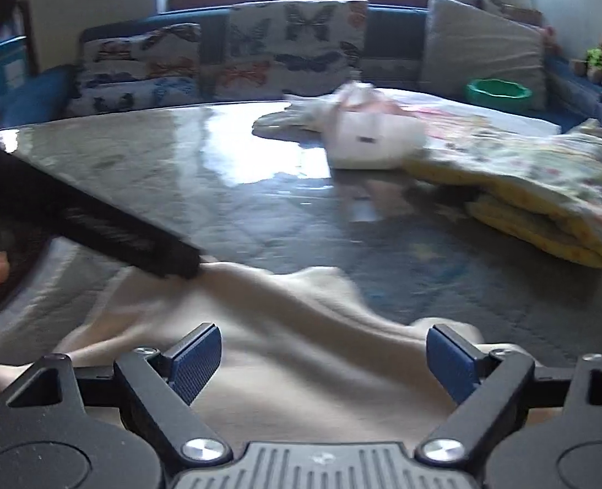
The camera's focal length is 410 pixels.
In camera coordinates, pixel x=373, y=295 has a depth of 23.6 centimetres.
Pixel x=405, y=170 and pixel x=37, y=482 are 36.0 centimetres apart.
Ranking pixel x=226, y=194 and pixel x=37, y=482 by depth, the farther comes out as pixel x=226, y=194.
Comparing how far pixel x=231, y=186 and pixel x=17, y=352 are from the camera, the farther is pixel x=231, y=186.
